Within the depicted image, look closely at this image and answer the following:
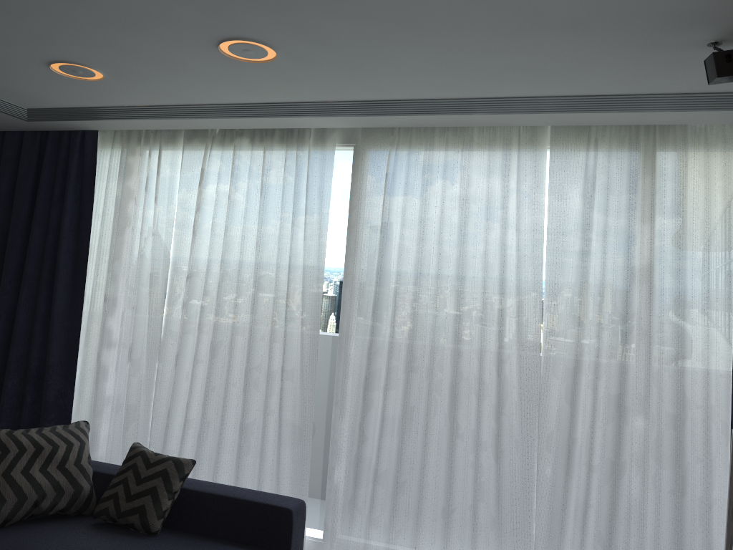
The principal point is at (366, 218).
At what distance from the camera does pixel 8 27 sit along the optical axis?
8.75ft

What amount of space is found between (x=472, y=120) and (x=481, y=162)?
28cm

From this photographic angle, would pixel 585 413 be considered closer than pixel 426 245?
Yes

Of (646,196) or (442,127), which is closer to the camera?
(646,196)

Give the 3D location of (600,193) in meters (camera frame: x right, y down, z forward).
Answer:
(1.28, -0.14, 3.44)

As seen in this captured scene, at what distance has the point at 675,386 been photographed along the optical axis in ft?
10.3

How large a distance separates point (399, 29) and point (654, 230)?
182 cm

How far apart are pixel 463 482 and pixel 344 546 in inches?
30.4

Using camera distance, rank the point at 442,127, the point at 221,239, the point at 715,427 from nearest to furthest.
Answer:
the point at 715,427 < the point at 442,127 < the point at 221,239

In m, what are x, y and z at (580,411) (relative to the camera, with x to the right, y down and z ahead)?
(1.12, 1.01, 3.31)

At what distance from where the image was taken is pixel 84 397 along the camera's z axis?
4.28m

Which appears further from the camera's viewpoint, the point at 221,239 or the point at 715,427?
the point at 221,239

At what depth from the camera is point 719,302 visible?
320 cm

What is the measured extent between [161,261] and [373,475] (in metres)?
1.95

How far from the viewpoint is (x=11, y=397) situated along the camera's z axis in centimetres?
433

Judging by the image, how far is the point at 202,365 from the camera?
4.07m

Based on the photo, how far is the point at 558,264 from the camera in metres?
3.42

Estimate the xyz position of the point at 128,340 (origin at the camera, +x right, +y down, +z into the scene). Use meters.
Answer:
(-1.60, 0.82, 4.24)

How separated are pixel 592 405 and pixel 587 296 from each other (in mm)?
562

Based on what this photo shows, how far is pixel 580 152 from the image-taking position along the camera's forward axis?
350 centimetres

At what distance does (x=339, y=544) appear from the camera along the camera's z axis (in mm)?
3571

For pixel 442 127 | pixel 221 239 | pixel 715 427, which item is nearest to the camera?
pixel 715 427

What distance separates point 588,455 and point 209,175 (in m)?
2.81
